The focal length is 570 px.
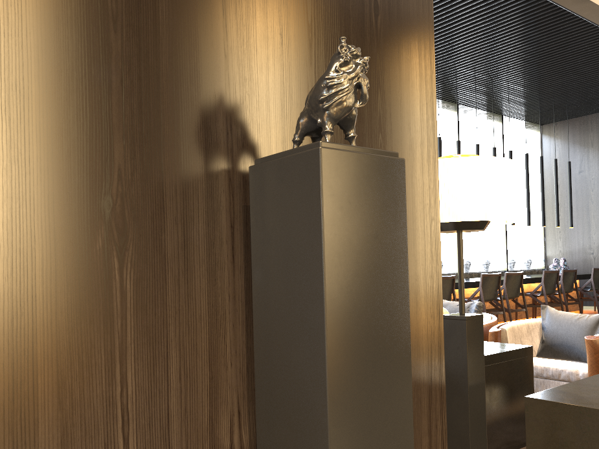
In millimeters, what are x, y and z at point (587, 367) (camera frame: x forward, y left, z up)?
(3150, -1592, -789)

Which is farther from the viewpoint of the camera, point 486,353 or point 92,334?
point 486,353

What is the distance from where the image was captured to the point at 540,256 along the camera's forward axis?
41.3 ft

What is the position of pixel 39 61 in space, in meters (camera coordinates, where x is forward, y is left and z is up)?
(1.05, 0.47, 0.29)

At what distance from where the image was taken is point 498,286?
7939 millimetres

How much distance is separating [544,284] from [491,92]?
3612 mm

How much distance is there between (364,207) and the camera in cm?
114

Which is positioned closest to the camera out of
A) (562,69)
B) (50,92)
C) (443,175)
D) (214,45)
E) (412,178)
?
(50,92)

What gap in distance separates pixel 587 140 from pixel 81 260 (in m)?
12.8

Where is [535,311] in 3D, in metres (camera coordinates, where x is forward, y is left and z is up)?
(9.30, -3.84, -1.42)

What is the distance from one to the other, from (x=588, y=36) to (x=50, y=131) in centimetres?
839

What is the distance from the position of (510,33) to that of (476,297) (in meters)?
3.57

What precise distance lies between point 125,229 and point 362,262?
0.47 metres

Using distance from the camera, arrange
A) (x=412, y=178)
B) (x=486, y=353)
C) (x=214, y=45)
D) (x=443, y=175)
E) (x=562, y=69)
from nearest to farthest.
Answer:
(x=214, y=45), (x=412, y=178), (x=443, y=175), (x=486, y=353), (x=562, y=69)

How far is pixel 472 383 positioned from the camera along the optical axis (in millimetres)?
1942

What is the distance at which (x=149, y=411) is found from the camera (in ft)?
3.70

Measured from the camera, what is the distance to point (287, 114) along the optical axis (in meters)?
1.41

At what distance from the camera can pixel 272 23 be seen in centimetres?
140

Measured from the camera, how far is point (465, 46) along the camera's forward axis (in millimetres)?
8139

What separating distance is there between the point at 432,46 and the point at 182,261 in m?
1.07

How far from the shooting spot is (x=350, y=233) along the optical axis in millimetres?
1111

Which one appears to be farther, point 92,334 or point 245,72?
point 245,72

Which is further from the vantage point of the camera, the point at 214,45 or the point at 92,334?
the point at 214,45
